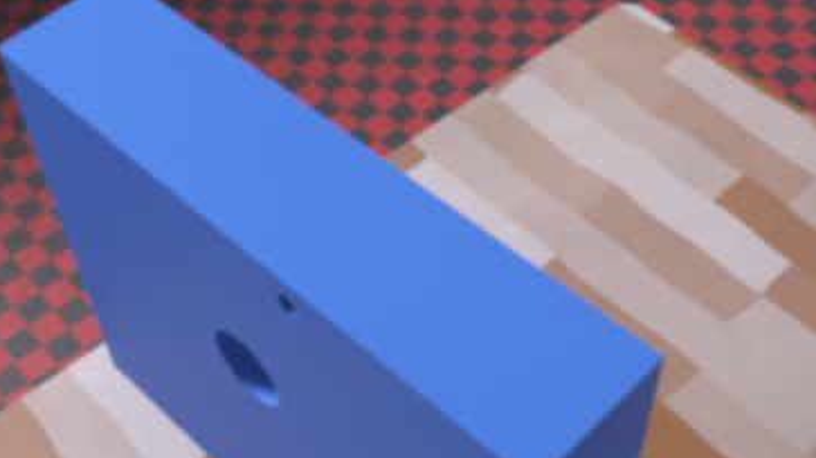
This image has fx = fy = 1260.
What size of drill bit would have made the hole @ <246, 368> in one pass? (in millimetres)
26
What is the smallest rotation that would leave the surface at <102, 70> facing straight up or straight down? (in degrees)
0
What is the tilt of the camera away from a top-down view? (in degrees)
39
